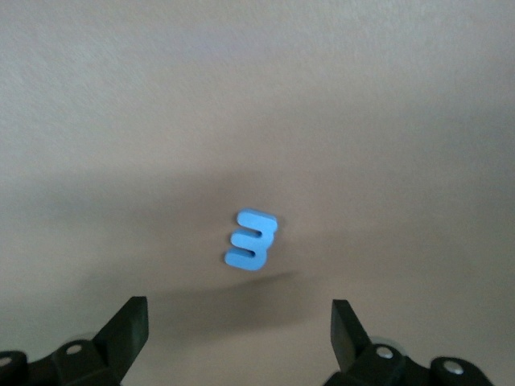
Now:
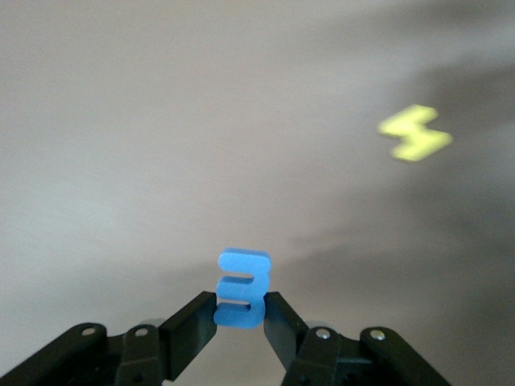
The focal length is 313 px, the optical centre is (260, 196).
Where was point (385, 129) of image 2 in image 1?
out of view
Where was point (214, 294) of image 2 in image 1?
on the gripper
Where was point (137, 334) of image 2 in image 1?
on the gripper
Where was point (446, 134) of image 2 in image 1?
out of view
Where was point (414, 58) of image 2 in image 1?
out of view
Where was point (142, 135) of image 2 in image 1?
out of view
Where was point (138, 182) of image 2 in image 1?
out of view
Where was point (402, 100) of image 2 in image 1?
out of view
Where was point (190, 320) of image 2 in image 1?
on the gripper
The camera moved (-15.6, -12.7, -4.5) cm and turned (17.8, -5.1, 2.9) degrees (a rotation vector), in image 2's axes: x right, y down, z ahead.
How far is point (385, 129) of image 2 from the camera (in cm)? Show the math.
Match in image 1: out of view, so can't triangulate
Estimated depth ≈ 22.3 cm
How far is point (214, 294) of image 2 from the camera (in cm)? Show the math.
Match in image 1: it moves with the camera, so can't triangulate
Estimated depth ≈ 15.2 cm
